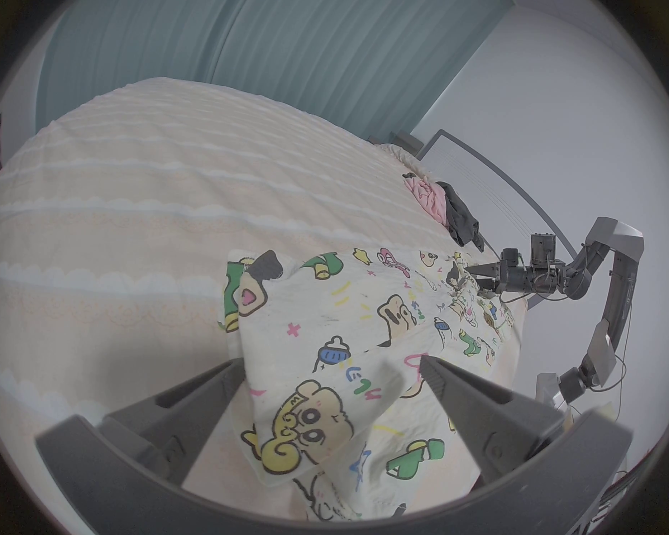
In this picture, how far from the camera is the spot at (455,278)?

About 316 millimeters

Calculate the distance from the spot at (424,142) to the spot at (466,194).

About 692 millimeters

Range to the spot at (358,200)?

About 323 millimeters

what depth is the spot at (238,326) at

About 95 millimeters

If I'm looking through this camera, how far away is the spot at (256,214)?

About 171 millimeters

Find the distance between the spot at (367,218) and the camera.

About 294 millimeters

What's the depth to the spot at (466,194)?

About 1177 millimeters

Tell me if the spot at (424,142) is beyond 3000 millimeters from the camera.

No

